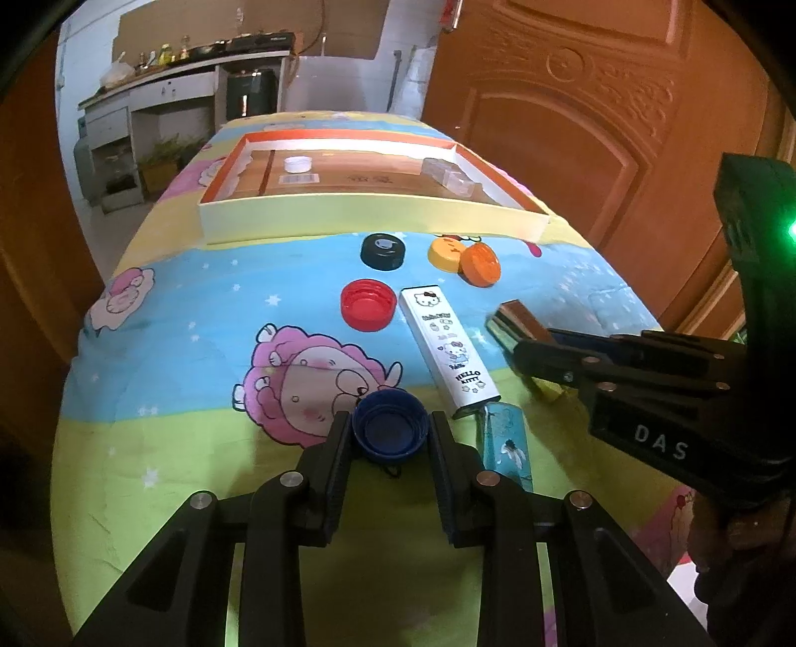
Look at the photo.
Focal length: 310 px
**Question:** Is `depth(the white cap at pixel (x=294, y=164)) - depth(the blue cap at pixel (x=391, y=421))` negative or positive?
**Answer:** positive

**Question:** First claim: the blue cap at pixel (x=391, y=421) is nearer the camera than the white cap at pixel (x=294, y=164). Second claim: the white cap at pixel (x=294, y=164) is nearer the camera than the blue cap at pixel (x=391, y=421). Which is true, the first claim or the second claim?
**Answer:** the first claim

